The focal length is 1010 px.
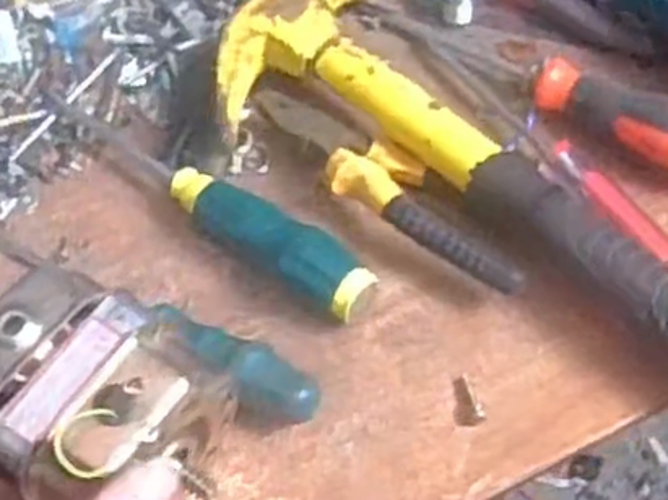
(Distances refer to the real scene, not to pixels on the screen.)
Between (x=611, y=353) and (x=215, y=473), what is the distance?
0.594ft

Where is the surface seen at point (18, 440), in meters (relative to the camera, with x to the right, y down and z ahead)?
(-0.108, 0.066, 0.350)

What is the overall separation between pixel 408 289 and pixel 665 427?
0.811m

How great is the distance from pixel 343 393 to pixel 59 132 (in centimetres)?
20.3

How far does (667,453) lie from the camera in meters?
1.152

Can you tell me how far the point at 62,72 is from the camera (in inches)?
21.23

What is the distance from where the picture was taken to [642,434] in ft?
3.806

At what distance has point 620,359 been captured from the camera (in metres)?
0.438

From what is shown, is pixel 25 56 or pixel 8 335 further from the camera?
pixel 25 56

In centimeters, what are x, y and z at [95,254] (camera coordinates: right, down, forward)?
(-11.3, 0.3, 48.8)

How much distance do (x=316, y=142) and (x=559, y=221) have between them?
0.123 metres

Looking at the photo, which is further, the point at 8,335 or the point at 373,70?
the point at 373,70

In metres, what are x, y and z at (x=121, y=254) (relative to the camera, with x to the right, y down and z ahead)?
(-0.101, 0.003, 0.488)

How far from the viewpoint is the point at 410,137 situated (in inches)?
18.24

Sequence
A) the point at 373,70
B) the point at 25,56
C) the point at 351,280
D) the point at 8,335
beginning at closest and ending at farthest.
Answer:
the point at 8,335
the point at 351,280
the point at 373,70
the point at 25,56

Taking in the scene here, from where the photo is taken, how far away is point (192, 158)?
0.505 m

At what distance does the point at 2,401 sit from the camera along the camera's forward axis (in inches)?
14.07

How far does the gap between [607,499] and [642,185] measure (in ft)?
2.432

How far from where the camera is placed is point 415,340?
0.449 meters

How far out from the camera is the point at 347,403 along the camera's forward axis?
1.423 ft

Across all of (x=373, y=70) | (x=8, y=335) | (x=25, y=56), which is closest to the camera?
(x=8, y=335)

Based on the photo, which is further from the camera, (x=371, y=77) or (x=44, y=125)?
(x=44, y=125)

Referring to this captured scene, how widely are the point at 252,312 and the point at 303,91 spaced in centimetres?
12.0
